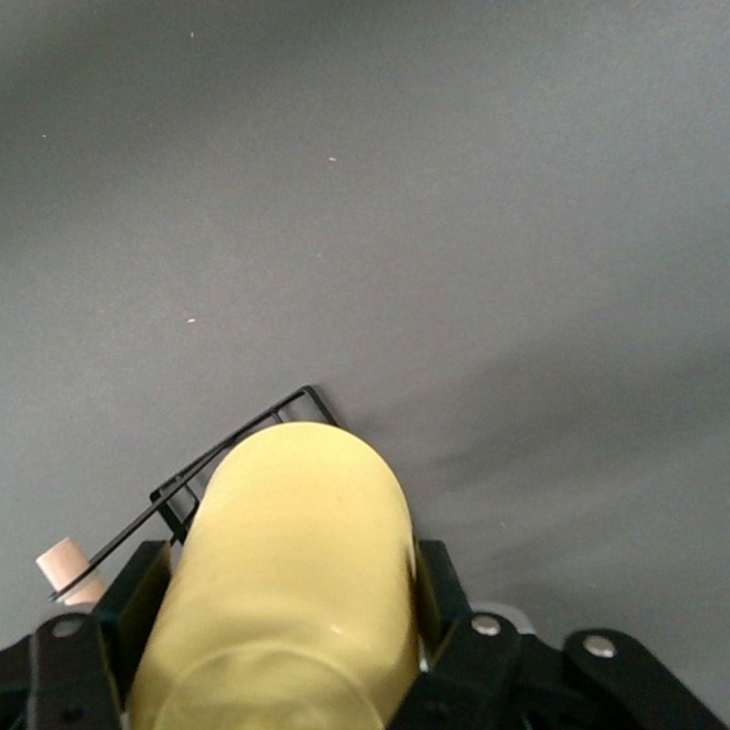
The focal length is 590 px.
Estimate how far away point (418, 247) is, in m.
0.339
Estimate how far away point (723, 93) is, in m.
0.299
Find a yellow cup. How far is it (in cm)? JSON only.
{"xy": [286, 627], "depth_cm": 10.8}
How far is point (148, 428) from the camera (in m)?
0.389
